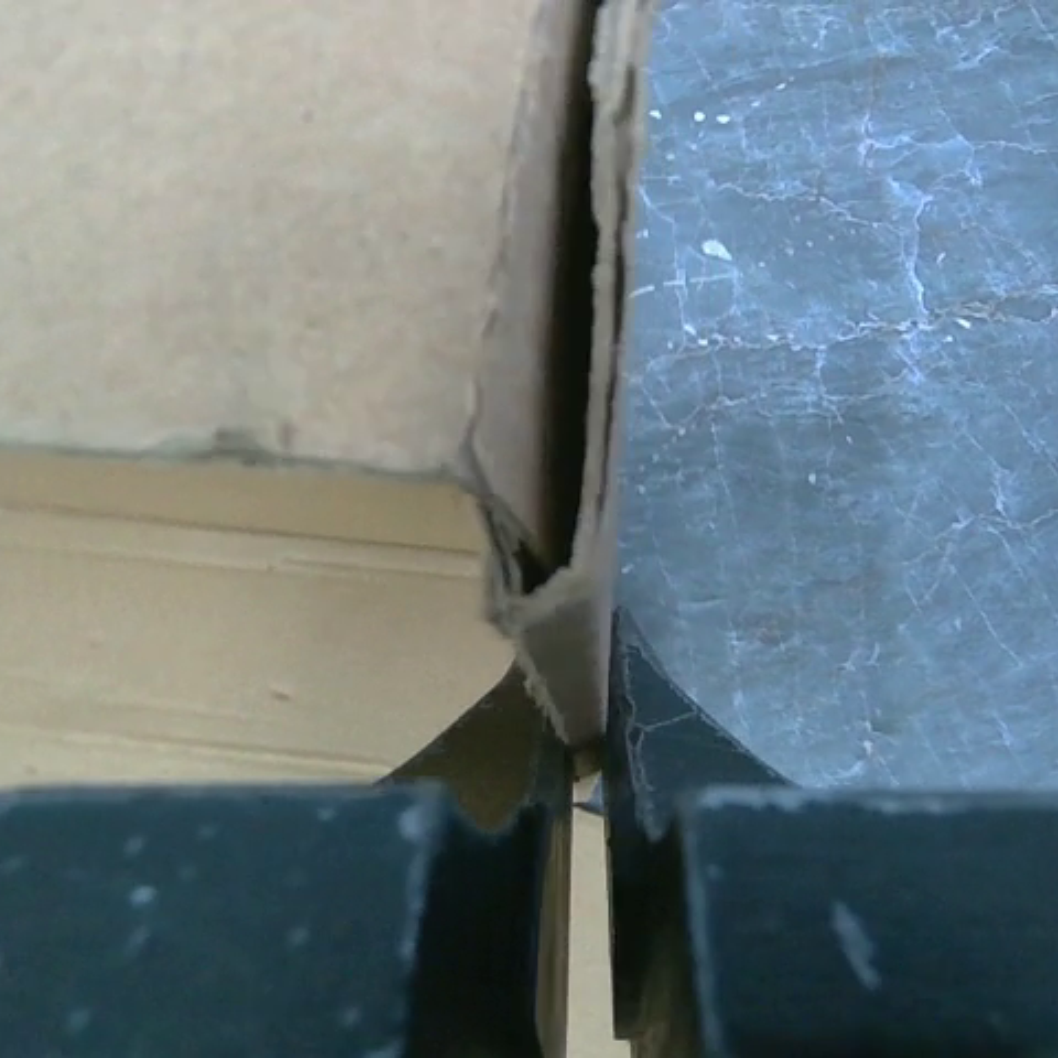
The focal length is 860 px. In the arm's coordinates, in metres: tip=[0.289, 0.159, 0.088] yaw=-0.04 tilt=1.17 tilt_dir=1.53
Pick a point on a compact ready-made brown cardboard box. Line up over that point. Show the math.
Compact ready-made brown cardboard box: pixel (142, 589)
Spot straight below the gripper: (592, 678)
Error right in the image: about -0.119 m
Error up in the image: about 0.023 m
Image right, in the arm's axes = (cos(yaw), sin(yaw)) = (cos(-0.04), sin(-0.04)) = (0.999, -0.040)
Image up, in the arm's axes = (-sin(yaw), cos(yaw)) = (0.040, 0.999)
Move = error right * image right + error up * image up = -0.119 * (0.999, -0.040) + 0.023 * (0.040, 0.999) = (-0.118, 0.028) m
Target = tip + move = (0.289, 0.159) + (-0.118, 0.028) = (0.171, 0.187) m
Length of the move = sqrt((-0.118)^2 + 0.028^2) = 0.121 m
Lined up before moving (within 0.02 m)? 0.121 >= 0.02, so no
